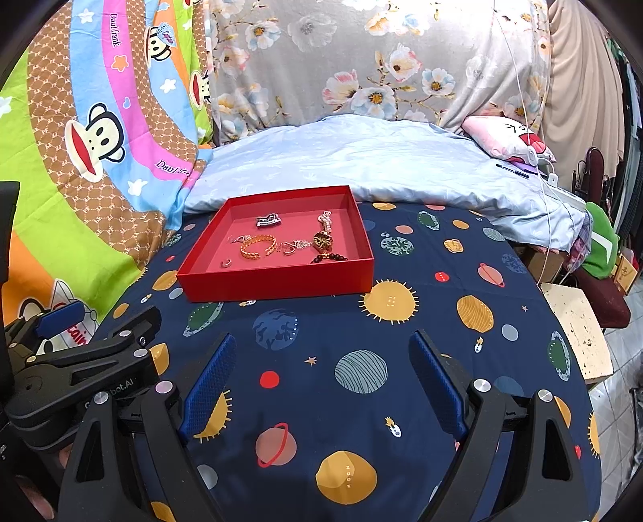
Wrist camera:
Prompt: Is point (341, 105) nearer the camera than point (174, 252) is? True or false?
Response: false

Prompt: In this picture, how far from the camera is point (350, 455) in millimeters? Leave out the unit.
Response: 156

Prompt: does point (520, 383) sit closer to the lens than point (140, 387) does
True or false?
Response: false

